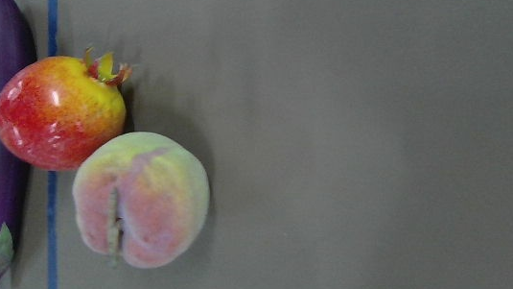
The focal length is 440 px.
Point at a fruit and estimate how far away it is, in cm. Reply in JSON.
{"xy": [142, 188], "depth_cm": 24.6}
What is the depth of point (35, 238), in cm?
36.3
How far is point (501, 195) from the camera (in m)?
0.243
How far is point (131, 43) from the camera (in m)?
0.325
